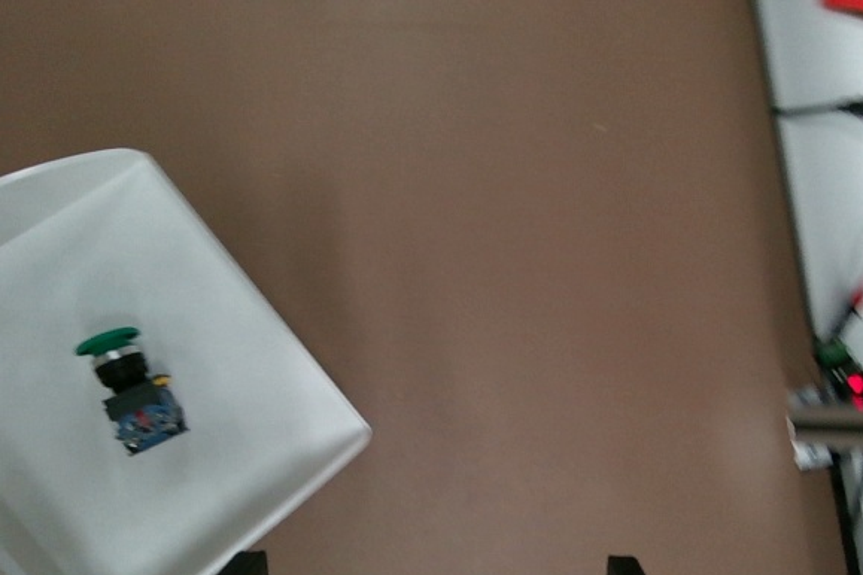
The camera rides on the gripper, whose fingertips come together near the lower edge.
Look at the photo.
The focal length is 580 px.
For alignment with the green cap at x=117, y=338, would you move the gripper left or right?
Answer:
left
If we only count the gripper's forward direction, how far is the green cap at x=117, y=338 from the fingertips? In centimeters, please. Digits only.
Answer:
22.5
